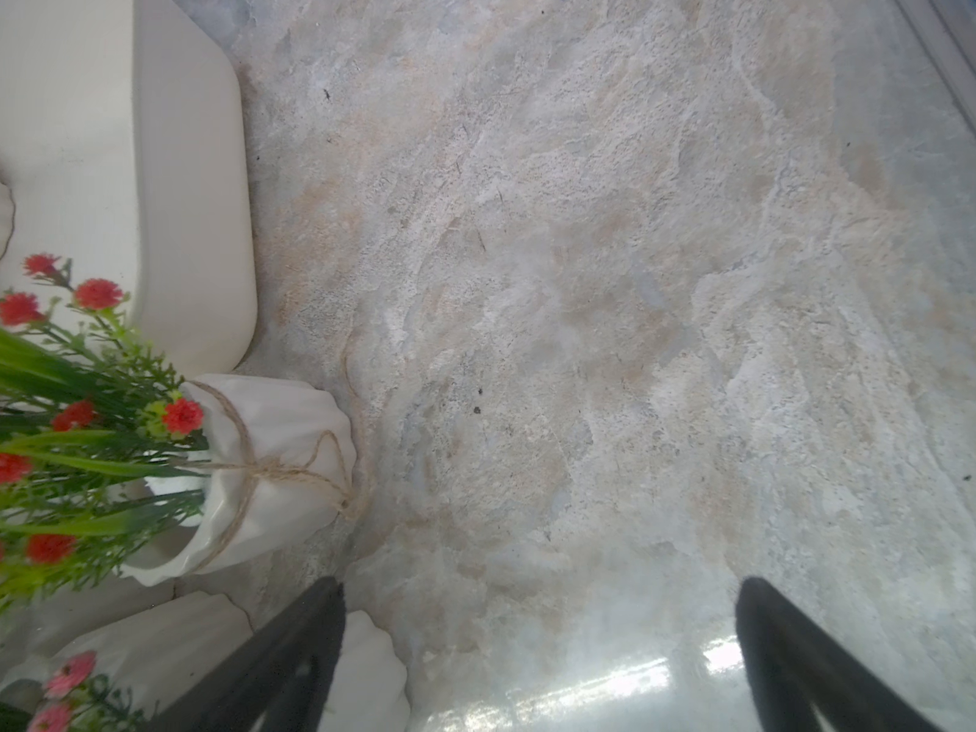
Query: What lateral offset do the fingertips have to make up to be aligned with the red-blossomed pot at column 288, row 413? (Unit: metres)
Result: Roughly 0.146 metres left.
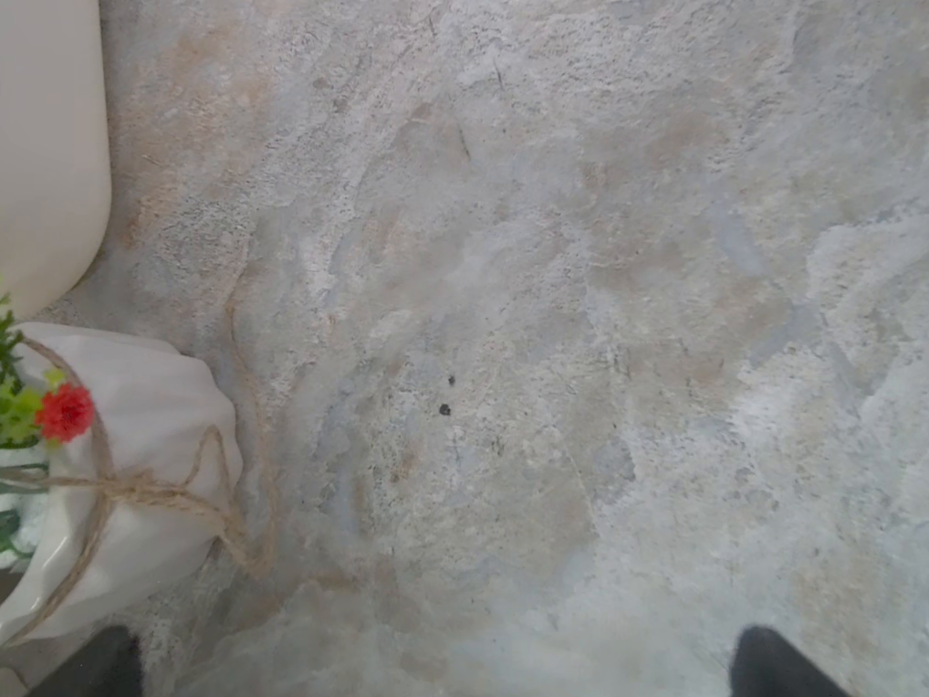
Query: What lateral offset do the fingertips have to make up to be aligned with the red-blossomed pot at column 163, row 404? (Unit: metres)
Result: Roughly 0.099 metres left.
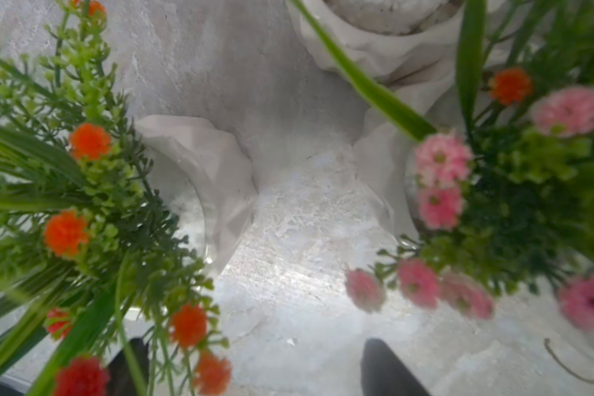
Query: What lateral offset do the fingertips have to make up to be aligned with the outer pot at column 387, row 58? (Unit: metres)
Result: Roughly 0.048 metres right.
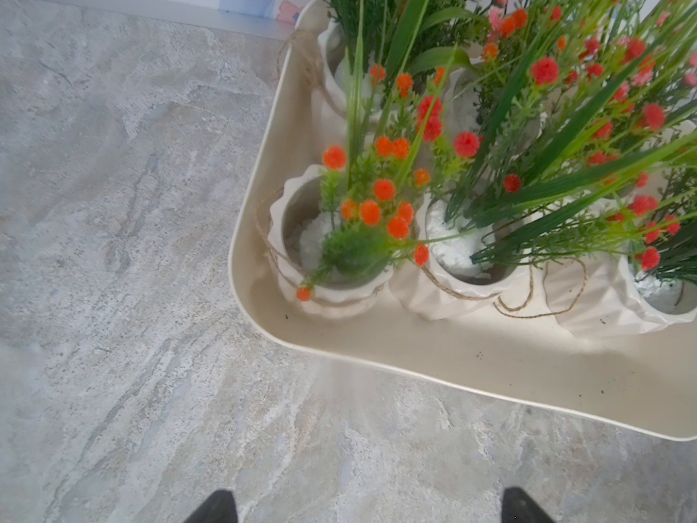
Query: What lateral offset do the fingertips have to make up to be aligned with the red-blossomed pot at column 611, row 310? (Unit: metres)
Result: Roughly 0.190 metres right.
